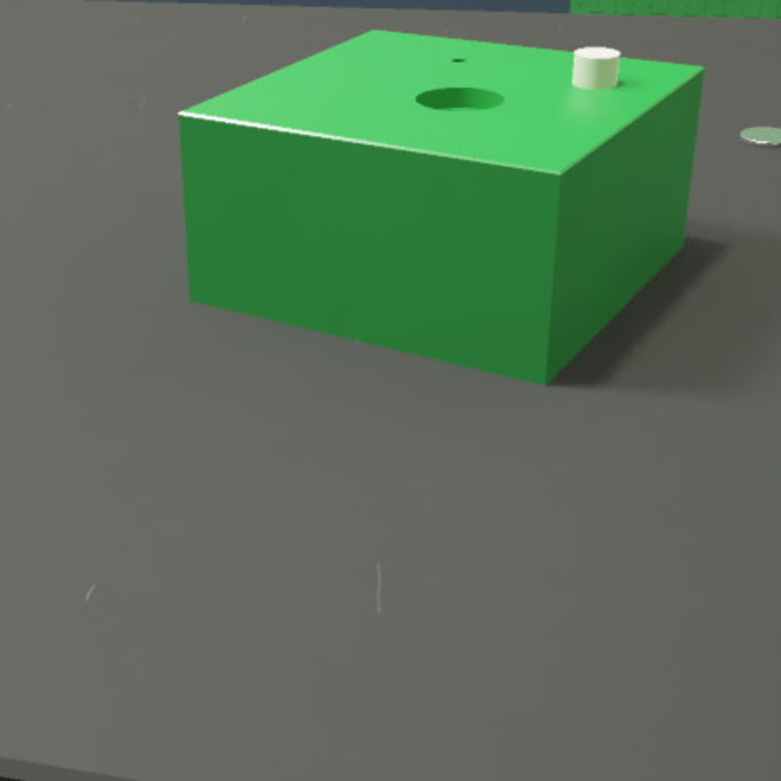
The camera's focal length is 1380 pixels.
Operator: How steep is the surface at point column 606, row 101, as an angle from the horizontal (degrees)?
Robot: 0
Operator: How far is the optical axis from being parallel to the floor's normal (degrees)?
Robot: 63
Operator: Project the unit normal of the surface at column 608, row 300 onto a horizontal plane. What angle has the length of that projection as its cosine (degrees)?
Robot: 0
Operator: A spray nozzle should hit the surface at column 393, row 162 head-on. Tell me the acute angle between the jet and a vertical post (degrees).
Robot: 90
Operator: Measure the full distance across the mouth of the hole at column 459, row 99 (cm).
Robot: 2
